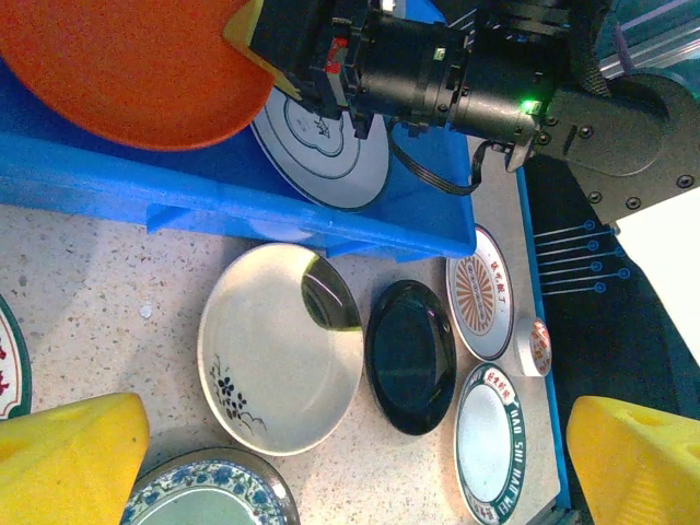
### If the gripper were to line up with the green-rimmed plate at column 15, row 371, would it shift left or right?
left

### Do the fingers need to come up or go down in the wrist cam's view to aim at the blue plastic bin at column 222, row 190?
up

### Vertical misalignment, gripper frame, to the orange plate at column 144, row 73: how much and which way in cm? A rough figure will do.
up 6

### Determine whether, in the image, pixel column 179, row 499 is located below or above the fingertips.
below

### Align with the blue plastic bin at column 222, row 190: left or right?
left

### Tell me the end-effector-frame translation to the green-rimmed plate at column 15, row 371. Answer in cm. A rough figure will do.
left 16, down 6, forward 8

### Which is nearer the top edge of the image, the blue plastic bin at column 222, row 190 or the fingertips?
the blue plastic bin at column 222, row 190

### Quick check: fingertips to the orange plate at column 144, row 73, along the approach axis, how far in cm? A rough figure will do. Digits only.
20

